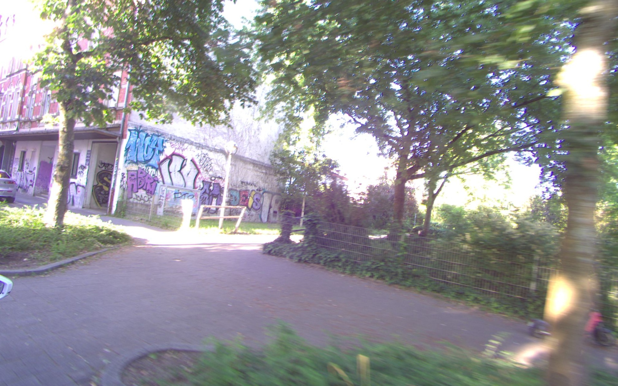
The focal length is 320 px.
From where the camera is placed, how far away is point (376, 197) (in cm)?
879

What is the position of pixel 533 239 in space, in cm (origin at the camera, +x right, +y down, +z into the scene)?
(419, 68, 597)

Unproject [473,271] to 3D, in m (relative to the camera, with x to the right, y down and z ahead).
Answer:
(3.32, 1.37, 6.44)

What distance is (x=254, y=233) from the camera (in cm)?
1425

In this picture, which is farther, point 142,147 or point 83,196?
point 83,196

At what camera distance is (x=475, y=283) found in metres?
6.75

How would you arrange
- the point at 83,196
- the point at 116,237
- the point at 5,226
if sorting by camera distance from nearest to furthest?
the point at 5,226 → the point at 116,237 → the point at 83,196

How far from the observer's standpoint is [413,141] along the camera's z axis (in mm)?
10319

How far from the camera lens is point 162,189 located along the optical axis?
15.7 metres

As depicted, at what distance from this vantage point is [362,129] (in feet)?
16.8

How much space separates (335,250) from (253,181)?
524 inches

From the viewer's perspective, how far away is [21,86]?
910 inches

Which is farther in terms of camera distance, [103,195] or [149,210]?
[103,195]

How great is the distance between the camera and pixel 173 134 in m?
16.3

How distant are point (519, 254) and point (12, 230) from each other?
32.3 ft

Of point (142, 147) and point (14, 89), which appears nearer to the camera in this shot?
point (142, 147)

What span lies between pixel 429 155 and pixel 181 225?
964 cm

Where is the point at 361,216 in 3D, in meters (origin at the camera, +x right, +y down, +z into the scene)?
(1.37, 0.39, 8.51)

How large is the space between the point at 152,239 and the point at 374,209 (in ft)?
22.1

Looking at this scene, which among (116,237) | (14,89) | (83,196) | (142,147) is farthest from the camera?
(14,89)

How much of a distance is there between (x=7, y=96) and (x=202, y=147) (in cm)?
1988

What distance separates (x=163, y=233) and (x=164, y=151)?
6.05 meters

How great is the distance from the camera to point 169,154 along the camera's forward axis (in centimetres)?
1603
